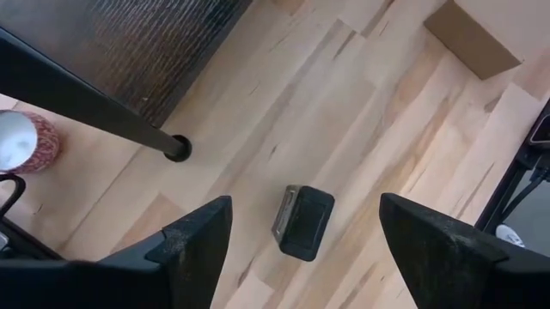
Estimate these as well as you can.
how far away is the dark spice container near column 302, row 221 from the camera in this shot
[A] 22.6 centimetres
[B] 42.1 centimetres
[A] 22.6 centimetres
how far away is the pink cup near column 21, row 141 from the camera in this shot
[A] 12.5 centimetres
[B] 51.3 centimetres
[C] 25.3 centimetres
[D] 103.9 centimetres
[C] 25.3 centimetres
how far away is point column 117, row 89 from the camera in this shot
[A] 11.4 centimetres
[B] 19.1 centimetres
[B] 19.1 centimetres
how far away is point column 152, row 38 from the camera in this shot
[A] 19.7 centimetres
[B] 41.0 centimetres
[A] 19.7 centimetres
